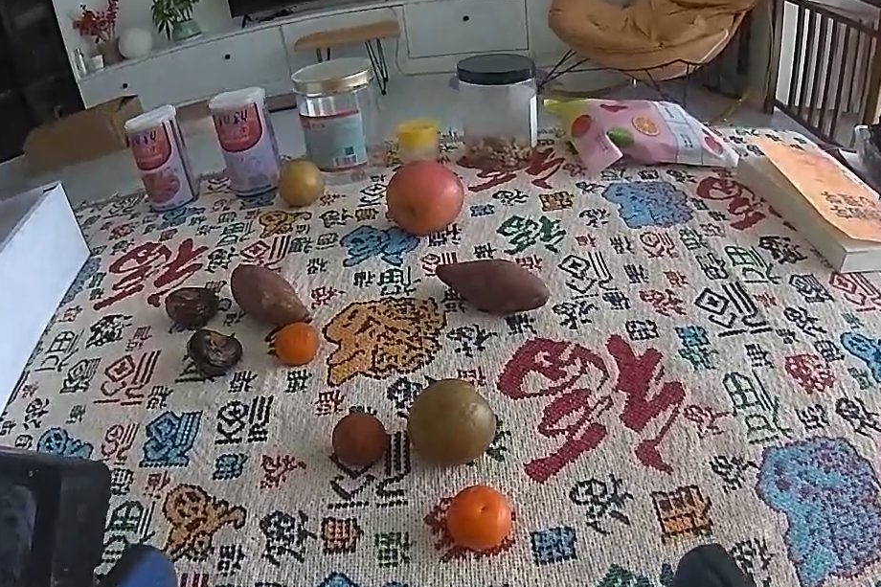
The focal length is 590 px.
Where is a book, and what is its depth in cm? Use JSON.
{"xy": [856, 232], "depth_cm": 42.8}
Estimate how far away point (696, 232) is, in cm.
50.2
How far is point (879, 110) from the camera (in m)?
1.38
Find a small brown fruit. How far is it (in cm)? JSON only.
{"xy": [362, 440], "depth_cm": 34.0}
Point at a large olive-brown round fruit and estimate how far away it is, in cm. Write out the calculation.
Location: (452, 422)
Edges: (407, 421), (496, 421)
Span in pixels = 496 − 407 = 89 px
True span ≈ 5.0 cm
Distance = focal length × true span ÷ span in pixels = 590 × 5.0 ÷ 89 = 33.1 cm
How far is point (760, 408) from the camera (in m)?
0.35
